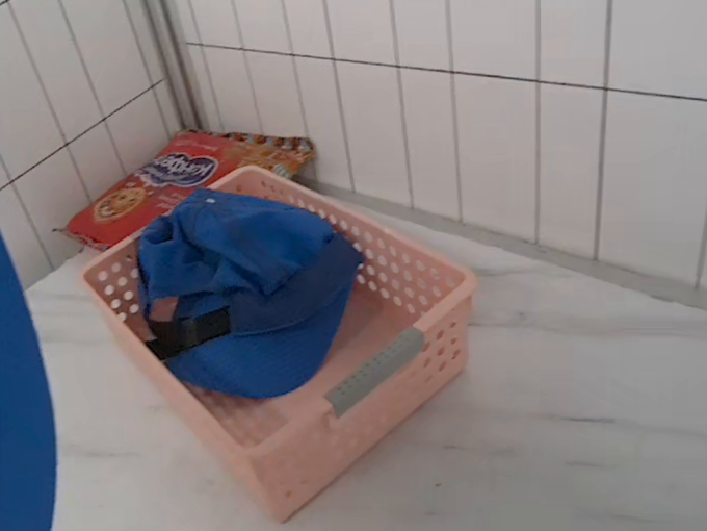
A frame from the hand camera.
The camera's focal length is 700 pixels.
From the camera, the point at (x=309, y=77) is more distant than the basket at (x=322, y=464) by 29 cm.
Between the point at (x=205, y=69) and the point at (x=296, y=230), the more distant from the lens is the point at (x=205, y=69).
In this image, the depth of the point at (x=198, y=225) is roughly 59 cm.
